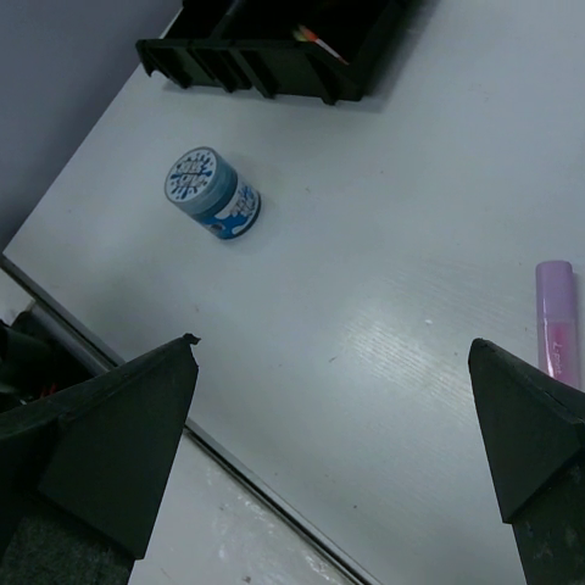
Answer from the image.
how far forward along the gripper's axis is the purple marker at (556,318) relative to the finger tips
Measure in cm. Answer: 10.6 centimetres
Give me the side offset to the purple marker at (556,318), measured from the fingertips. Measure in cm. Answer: 14.1 centimetres to the right
